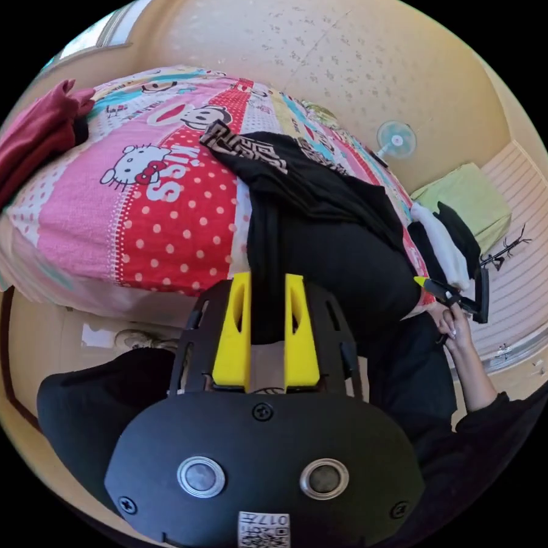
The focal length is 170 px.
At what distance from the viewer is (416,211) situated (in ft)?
1.727

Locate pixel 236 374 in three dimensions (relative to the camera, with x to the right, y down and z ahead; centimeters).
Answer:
(-1.5, 4.0, 6.1)

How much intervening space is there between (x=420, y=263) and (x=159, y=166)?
2.186ft

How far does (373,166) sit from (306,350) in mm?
1251

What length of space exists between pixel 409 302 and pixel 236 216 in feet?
1.317

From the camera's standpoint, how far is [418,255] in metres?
0.462

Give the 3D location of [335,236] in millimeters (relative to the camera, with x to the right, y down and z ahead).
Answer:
(84, -50, 222)

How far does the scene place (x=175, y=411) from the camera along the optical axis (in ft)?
0.133

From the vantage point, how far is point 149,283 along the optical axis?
13.3 cm

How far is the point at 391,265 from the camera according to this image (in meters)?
0.281

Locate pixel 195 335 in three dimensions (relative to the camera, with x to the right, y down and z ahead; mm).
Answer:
(-38, 29, 74)

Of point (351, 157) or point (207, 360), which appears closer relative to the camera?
point (207, 360)

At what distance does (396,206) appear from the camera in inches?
25.53

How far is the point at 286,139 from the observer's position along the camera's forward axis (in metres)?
0.286

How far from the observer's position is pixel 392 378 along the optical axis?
35.4 centimetres

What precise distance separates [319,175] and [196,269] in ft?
0.836

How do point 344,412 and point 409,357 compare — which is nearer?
point 344,412

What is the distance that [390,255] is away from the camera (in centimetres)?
29.3

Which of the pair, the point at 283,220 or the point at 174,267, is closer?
the point at 174,267

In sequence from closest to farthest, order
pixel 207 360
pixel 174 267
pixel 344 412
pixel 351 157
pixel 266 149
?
1. pixel 344 412
2. pixel 207 360
3. pixel 174 267
4. pixel 266 149
5. pixel 351 157

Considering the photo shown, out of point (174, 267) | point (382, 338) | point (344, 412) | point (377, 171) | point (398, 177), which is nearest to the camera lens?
point (344, 412)

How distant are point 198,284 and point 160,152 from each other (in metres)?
0.163

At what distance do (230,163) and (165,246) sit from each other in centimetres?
12.4
